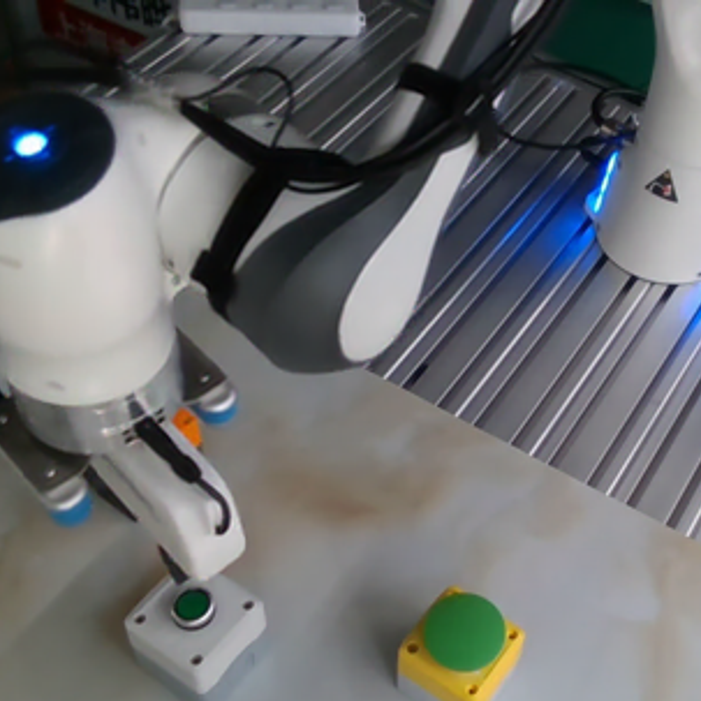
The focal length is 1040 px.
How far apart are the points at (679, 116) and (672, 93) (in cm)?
2.3
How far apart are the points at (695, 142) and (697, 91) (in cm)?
5.4
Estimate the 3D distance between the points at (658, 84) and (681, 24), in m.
0.069
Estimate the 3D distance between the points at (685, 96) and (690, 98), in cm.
0.5
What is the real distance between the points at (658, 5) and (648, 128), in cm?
12.4
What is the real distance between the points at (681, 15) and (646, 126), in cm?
12.6
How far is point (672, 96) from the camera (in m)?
0.976
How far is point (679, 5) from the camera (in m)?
0.920
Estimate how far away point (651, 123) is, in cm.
101.9
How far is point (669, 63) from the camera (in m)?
0.959
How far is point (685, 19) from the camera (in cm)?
92.7
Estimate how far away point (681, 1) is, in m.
0.917
